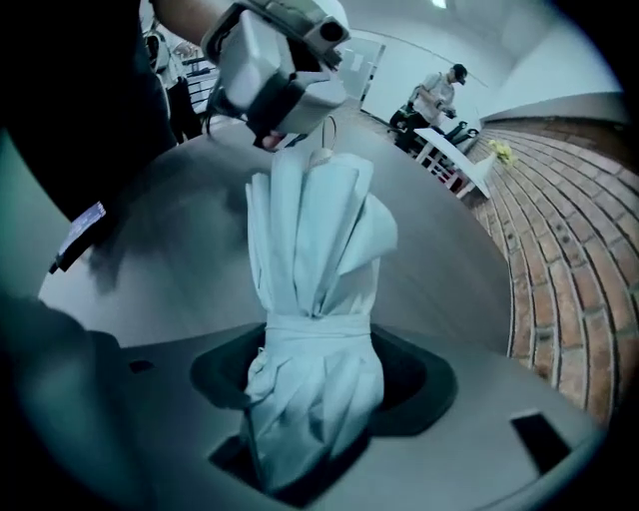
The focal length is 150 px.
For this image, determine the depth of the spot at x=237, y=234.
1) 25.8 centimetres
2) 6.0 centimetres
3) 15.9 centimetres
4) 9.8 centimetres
3
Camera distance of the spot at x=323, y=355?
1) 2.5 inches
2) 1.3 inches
1
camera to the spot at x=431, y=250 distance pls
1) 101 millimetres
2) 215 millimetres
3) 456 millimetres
2
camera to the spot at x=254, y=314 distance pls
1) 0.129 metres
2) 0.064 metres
1
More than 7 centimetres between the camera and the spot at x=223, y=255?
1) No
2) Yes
2
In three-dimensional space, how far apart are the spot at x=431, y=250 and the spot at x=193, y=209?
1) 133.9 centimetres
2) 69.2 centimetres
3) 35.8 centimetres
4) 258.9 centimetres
3
